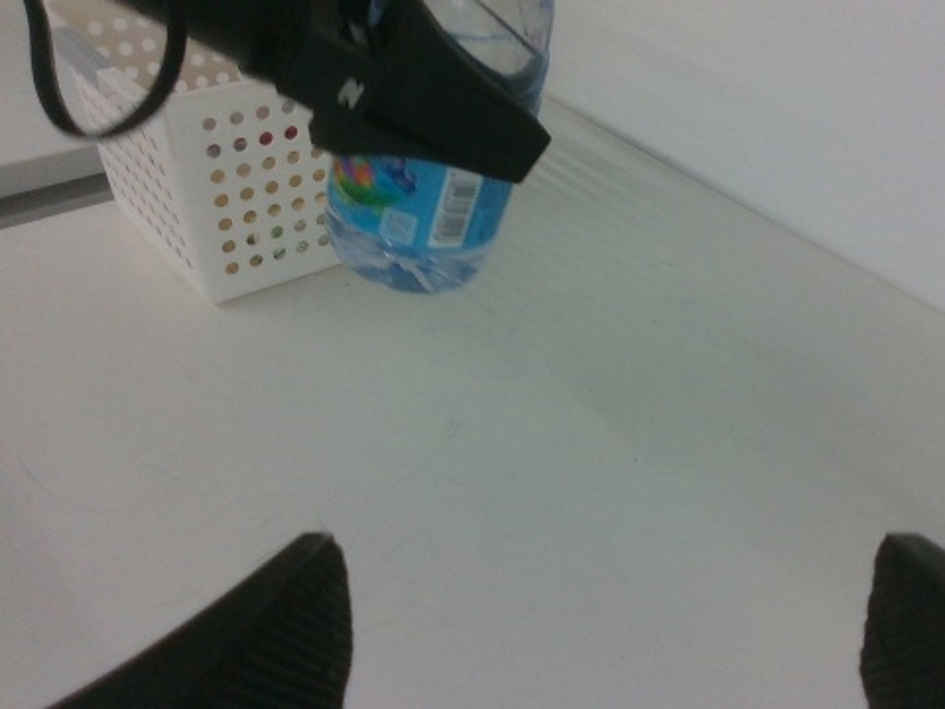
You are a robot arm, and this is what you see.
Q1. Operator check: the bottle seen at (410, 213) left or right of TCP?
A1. left

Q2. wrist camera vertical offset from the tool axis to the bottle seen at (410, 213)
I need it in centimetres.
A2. up: 1.1

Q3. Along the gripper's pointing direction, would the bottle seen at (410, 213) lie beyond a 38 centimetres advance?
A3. No

